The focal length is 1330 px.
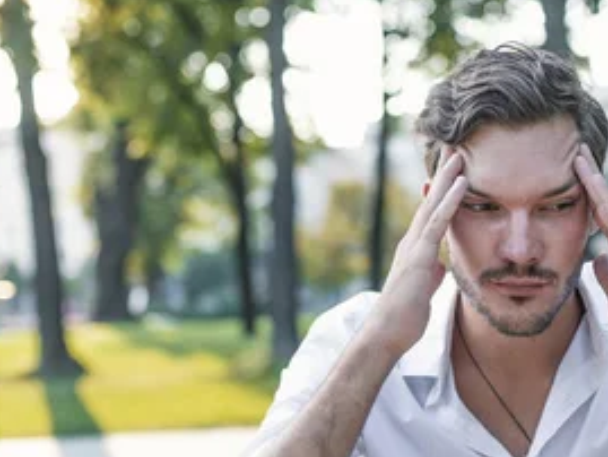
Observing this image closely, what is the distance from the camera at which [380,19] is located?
3227 centimetres

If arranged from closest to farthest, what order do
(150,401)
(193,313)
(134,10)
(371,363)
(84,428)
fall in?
1. (371,363)
2. (84,428)
3. (150,401)
4. (134,10)
5. (193,313)

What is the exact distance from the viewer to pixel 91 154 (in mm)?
50994

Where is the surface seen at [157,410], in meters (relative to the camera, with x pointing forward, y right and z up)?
(16.98, -1.87, -2.32)

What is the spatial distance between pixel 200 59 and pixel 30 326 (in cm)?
2709

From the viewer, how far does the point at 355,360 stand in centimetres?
240

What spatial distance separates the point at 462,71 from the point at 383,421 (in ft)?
2.25

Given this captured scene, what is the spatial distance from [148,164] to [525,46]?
148 feet

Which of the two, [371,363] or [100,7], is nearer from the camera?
[371,363]

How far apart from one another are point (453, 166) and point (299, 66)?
107 feet

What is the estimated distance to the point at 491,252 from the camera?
8.11 feet

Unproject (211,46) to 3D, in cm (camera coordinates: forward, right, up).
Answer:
(3072, -210, 414)

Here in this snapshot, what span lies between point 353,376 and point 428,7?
29.1 metres

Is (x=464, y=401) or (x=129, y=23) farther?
(x=129, y=23)

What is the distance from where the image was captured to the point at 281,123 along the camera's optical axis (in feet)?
67.6

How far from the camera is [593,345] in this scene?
102 inches

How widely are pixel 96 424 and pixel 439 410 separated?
1375 centimetres

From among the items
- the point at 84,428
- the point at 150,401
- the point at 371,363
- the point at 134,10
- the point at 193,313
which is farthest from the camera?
the point at 193,313

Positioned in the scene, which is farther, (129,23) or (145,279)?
(145,279)

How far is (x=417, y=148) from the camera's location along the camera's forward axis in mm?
2647

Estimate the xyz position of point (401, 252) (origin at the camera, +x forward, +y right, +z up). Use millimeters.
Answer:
(2497, 183, -45)

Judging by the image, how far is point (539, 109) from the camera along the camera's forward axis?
2.47 m

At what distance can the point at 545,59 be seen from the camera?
2.53m
